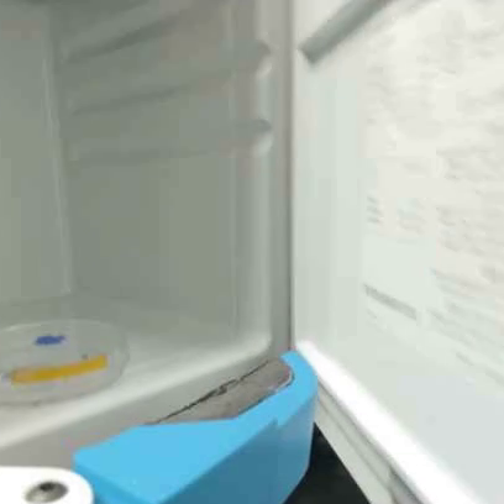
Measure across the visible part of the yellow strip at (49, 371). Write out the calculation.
Real size ~ 4.8 cm
Opposite edges: (10, 378), (107, 362)
Size in the image = sqrt((107 - 10)**2 + (378 - 362)**2) = 98 px
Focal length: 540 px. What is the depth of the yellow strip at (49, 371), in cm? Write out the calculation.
Distance = focal length * real size / size in the image = 540 * 4.8 / 98 = 26.4 cm
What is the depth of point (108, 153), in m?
0.469
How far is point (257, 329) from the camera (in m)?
0.360
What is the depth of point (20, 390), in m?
0.271
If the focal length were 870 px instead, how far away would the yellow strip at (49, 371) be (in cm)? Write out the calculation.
Distance = focal length * real size / size in the image = 870 * 4.8 / 98 = 42.6 cm
